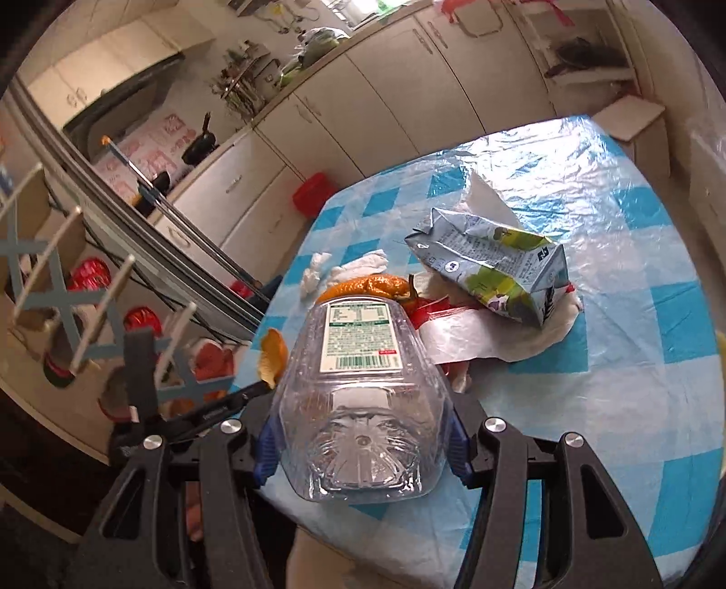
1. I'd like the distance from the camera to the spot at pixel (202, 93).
56 in
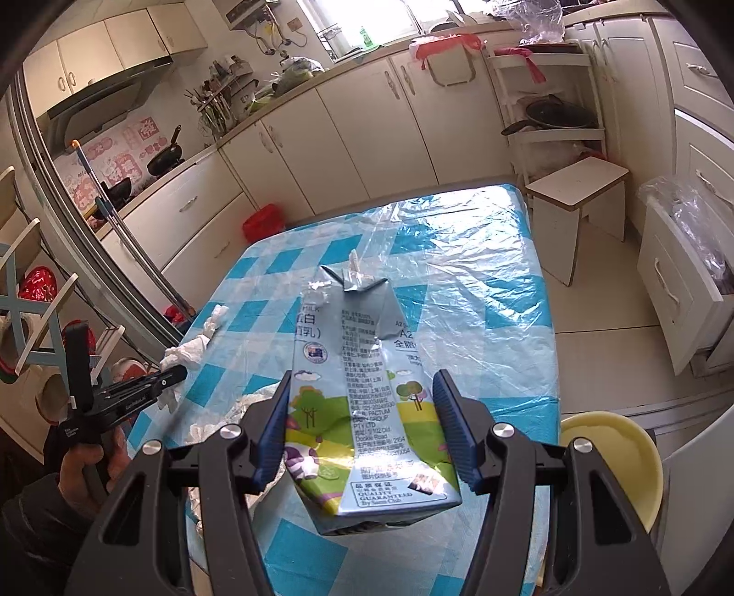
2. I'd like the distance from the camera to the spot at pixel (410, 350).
5 in
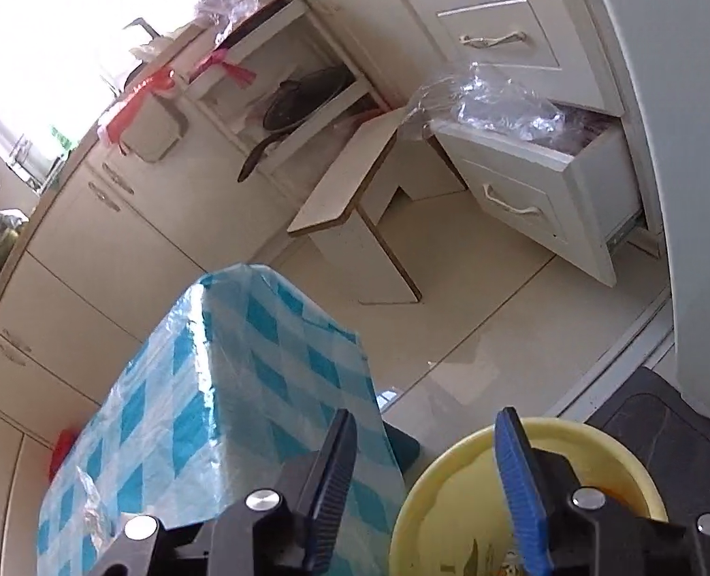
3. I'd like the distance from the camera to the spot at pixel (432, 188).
41 in
